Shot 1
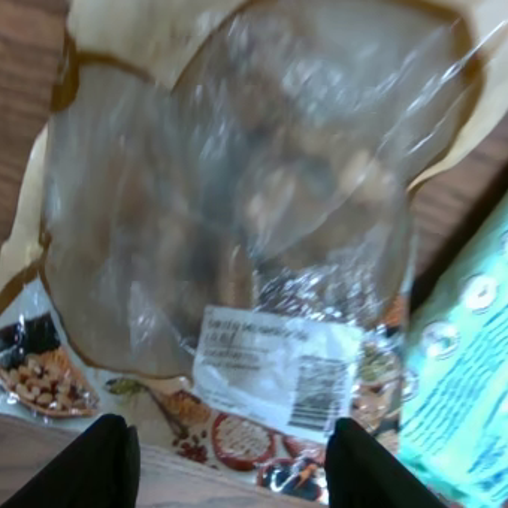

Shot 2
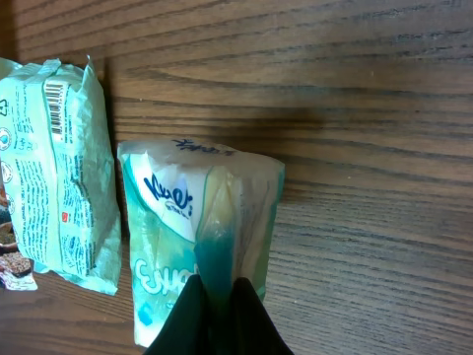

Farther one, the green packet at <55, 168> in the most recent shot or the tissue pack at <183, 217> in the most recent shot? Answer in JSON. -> {"result": "green packet"}
